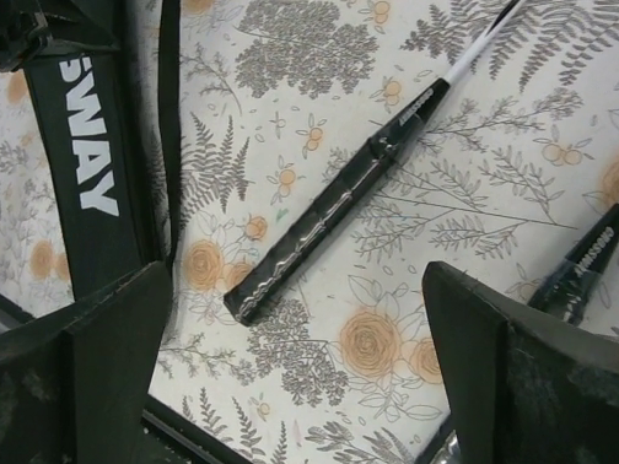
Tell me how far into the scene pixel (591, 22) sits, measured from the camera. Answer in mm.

259 mm

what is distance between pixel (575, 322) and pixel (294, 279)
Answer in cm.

16.6 cm

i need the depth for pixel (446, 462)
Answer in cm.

25.2 cm

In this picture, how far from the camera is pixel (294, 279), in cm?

32.5 cm

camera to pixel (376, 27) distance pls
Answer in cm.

32.3 cm

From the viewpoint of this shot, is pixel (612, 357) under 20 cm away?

yes

